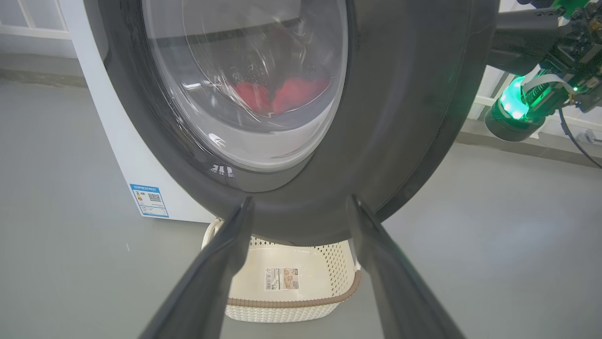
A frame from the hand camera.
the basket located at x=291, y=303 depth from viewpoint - 34.9 centimeters
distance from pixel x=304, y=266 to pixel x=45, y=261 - 57.3 centimeters
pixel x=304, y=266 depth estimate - 53.9 centimeters
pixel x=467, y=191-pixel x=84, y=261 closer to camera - Pixel x=84, y=261
